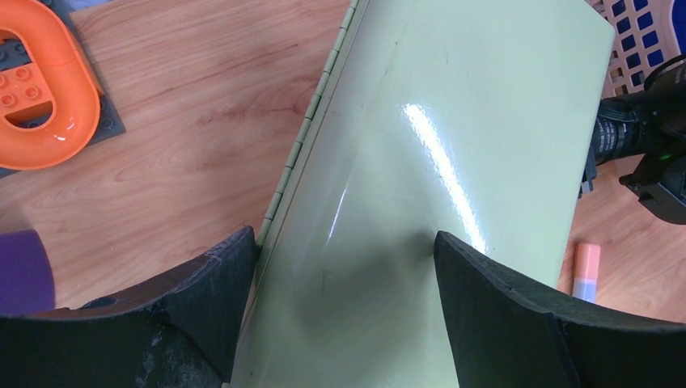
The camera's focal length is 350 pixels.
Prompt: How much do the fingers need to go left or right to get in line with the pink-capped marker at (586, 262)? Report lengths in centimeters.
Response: Roughly 26.4 cm right.

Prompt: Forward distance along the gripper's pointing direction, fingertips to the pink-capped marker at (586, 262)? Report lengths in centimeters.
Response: 10.6 cm.

